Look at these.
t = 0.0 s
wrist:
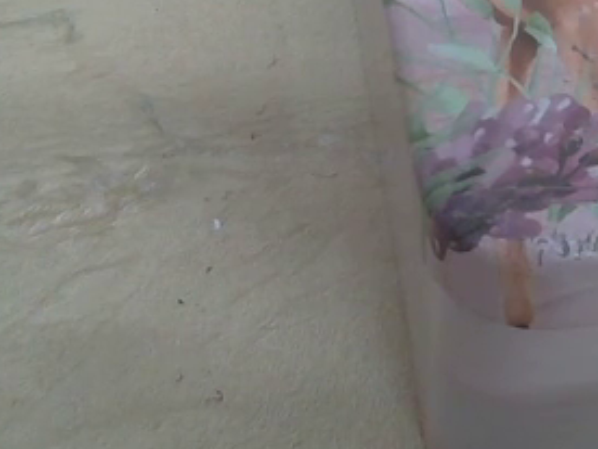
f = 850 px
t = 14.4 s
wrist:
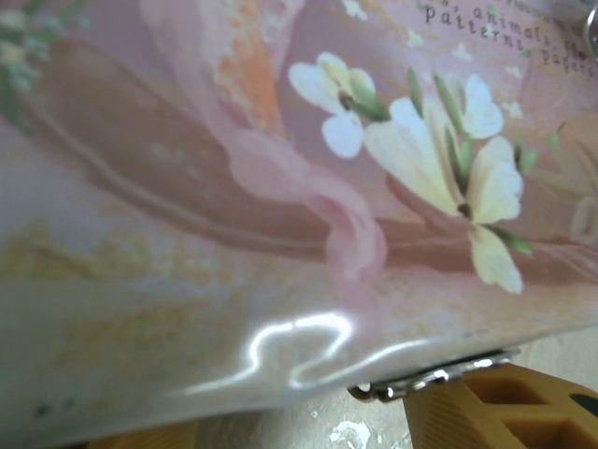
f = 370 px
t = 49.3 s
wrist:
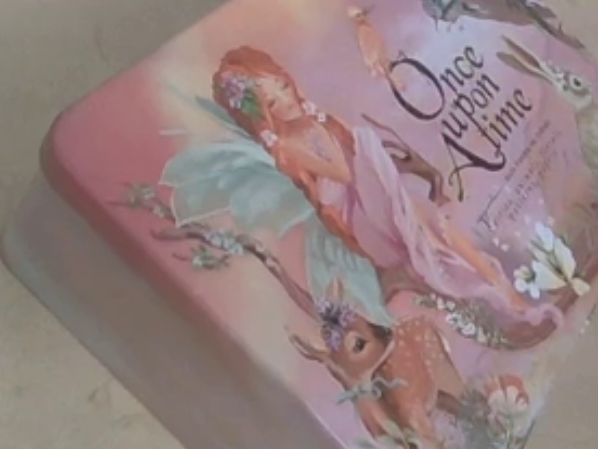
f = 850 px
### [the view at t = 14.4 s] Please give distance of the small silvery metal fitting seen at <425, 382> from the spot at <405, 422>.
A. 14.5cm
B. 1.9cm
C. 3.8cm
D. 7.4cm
D

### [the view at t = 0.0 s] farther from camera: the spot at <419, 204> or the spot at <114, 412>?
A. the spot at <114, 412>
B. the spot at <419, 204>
A

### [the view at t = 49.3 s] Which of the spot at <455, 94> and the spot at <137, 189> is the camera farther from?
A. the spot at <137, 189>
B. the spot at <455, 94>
B

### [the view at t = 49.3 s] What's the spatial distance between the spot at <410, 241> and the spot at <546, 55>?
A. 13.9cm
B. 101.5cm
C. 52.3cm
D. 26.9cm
A

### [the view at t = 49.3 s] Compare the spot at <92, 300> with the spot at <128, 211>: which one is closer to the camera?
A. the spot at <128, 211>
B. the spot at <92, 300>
A

